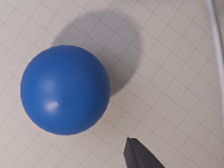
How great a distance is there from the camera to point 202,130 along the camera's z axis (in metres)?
0.260

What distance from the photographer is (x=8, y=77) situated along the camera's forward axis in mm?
237

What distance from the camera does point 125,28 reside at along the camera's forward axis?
0.773ft

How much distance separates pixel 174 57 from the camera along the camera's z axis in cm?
24.4

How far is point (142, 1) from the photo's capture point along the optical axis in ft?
0.762
